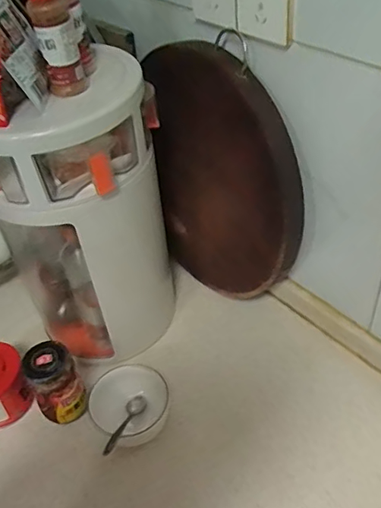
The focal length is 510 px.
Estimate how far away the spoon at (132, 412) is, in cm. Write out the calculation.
Opposite edges: (145, 398), (102, 453)
True span parallel to the image plane ≈ 9.0 cm
Span in pixels = √((145 − 102)² + (453 − 398)²) = 70 px
Depth = focal length × true span / span in pixels = 510 × 9.0 / 70 = 65.6 cm
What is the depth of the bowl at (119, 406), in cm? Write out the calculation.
Opposite edges: (129, 364), (129, 447)
True span parallel to the image plane ≈ 11.4 cm
Span in pixels = 447 − 364 = 83 px
Depth = focal length × true span / span in pixels = 510 × 11.4 / 83 = 70.0 cm
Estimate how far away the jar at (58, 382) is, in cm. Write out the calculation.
Opposite edges: (37, 343), (75, 421)
True span parallel to the image plane ≈ 11.5 cm
Span in pixels = √((75 − 37)² + (421 − 343)²) = 87 px
Depth = focal length × true span / span in pixels = 510 × 11.5 / 87 = 67.4 cm
